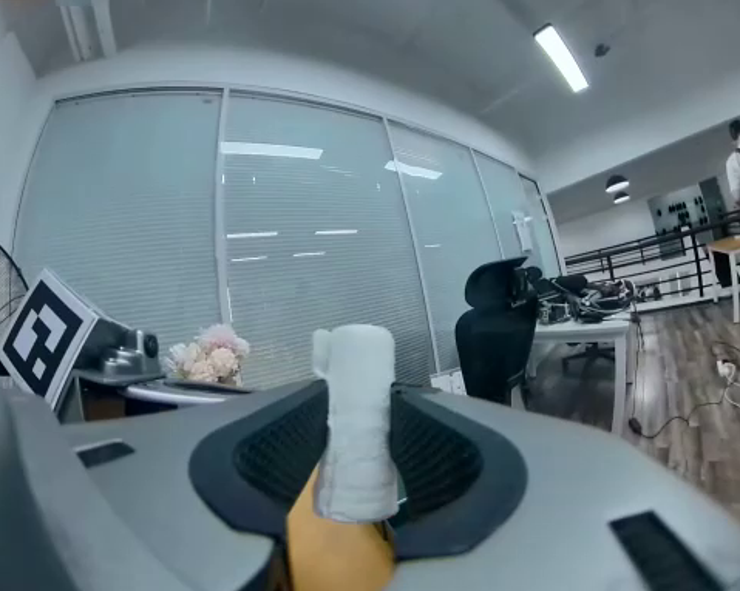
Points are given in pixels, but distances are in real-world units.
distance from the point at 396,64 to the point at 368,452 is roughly 2.92 metres
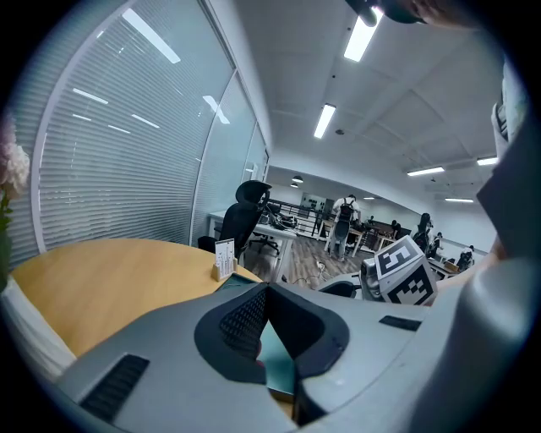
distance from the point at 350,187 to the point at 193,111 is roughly 4.70 metres
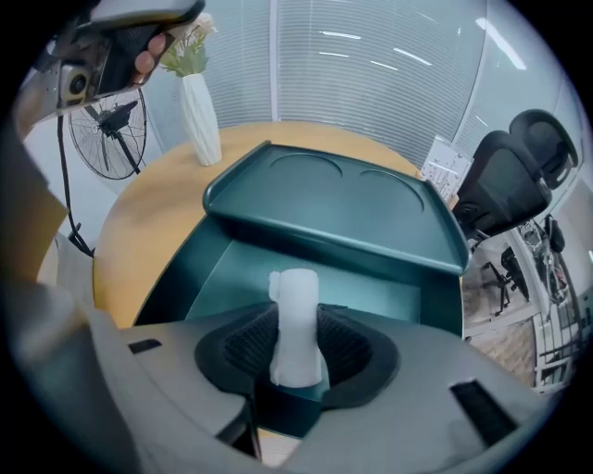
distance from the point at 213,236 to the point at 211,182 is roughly 0.05 metres
